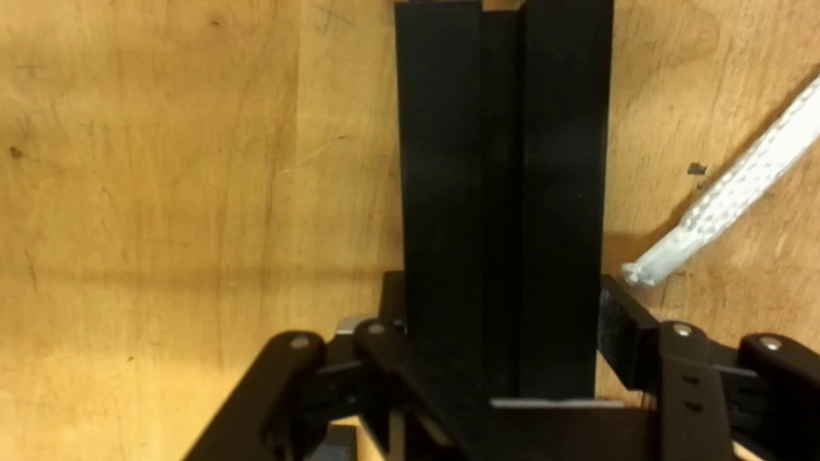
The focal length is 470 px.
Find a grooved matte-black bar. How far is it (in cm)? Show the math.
Position in the image: (567, 42)
Edge pixels: (523, 198), (602, 199)
Span in pixels = sqrt((602 - 523)^2 + (199 - 198)^2) = 79 px
Real span: about 2.4 cm
Distance = focal length * real span / span in pixels = 470 * 2.4 / 79 = 14.3 cm
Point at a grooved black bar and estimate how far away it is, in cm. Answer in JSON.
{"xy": [500, 21], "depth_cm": 14.3}
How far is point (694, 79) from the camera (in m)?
0.165
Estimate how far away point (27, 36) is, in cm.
18.5
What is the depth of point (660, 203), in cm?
17.7
